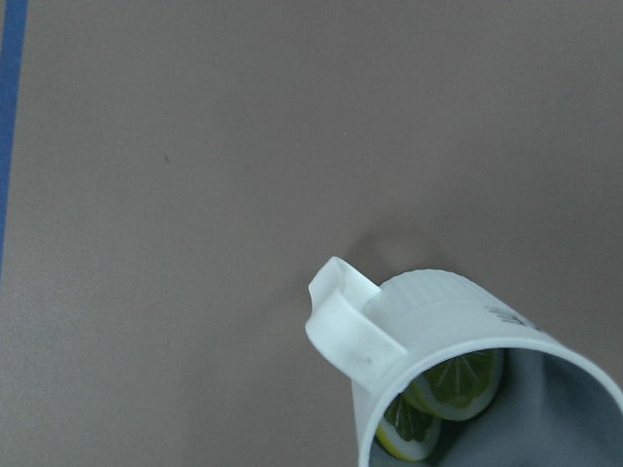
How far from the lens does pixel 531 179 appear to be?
213 mm

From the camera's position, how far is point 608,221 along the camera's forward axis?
0.707ft

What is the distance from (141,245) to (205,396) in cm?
8.3

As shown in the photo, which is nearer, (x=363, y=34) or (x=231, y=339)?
(x=363, y=34)

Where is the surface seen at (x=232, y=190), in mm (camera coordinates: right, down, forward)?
(-38, -22, 215)

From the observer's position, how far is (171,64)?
0.206 metres

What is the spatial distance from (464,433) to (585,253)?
0.104 m

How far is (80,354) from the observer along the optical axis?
227mm

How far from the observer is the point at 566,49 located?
8.05 inches

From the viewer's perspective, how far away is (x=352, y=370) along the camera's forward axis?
142 mm

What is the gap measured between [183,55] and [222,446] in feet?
0.634

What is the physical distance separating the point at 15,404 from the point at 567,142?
0.990 feet

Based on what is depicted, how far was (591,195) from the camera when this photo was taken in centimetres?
21.4

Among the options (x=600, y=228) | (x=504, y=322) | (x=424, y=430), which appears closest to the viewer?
(x=504, y=322)

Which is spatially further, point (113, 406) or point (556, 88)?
point (113, 406)

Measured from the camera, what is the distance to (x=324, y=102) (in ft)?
0.684

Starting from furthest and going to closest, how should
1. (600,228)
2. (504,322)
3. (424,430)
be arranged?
(600,228), (424,430), (504,322)

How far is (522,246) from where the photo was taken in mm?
218

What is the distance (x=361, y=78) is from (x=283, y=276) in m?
0.100

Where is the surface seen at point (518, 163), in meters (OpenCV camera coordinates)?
(0.097, -0.034, 0.212)

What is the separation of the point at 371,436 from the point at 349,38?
0.540 ft

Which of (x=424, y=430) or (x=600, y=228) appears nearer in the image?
(x=424, y=430)

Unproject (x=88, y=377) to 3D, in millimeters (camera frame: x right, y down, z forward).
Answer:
(-113, 72, 229)
